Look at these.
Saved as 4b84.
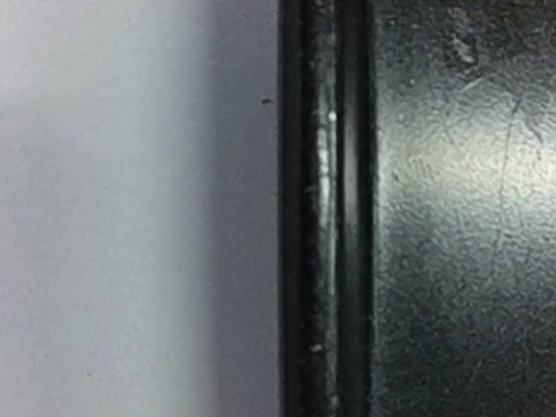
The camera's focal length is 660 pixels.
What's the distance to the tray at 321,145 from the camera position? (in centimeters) 7.5 centimetres.
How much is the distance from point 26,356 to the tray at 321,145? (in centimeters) 5.4 centimetres.
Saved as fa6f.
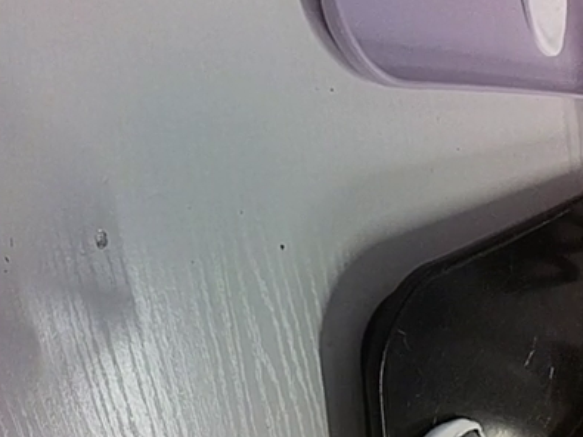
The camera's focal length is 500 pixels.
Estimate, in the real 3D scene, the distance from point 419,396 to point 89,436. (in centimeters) 15.5 centimetres.
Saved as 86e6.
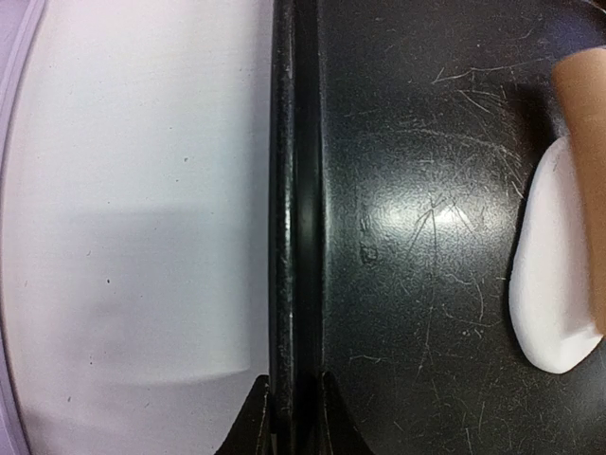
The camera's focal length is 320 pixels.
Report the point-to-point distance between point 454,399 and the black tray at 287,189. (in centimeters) 9.5 centimetres.
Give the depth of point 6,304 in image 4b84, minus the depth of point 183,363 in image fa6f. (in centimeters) -6.3 centimetres.
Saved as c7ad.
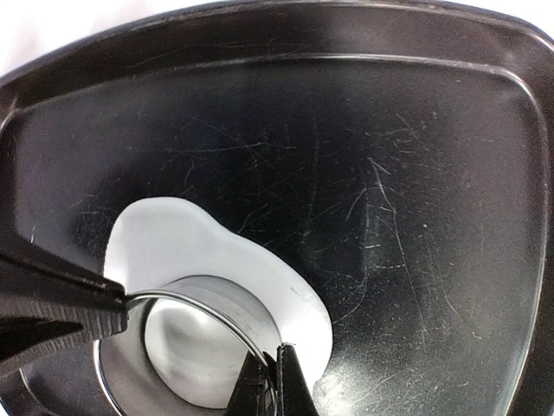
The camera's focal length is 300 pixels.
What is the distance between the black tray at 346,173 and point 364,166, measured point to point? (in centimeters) 0.7 centimetres.
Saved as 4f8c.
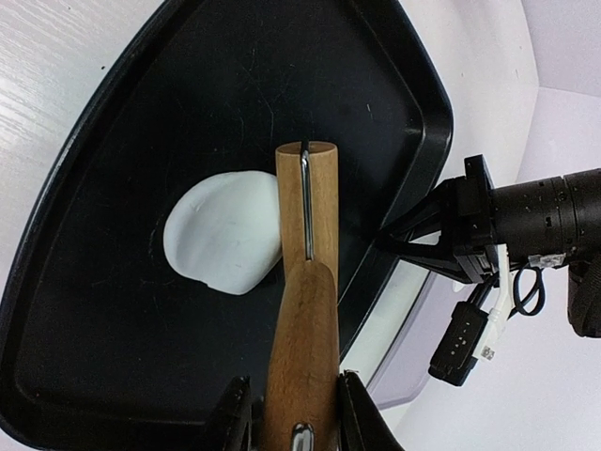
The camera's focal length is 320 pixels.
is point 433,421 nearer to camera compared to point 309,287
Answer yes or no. No.
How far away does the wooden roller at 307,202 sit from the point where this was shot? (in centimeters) 14.7 centimetres.
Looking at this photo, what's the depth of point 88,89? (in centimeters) 11.2 centimetres.
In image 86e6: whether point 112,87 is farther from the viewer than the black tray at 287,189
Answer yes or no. Yes.
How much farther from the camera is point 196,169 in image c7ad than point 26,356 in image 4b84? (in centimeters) 2.2 centimetres.
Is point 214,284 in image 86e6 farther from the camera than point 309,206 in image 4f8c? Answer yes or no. No.
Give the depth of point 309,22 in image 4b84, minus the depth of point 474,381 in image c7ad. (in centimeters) -2.2 centimetres.
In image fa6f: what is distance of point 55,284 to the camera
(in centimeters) 12.9 centimetres.
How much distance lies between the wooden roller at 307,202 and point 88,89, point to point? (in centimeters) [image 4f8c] 11.2 centimetres.
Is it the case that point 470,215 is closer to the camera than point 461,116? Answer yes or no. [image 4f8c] Yes.
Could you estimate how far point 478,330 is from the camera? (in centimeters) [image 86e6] 9.5 centimetres.
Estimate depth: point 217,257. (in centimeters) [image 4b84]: 9.3 centimetres.
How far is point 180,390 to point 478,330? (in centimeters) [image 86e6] 10.7 centimetres.
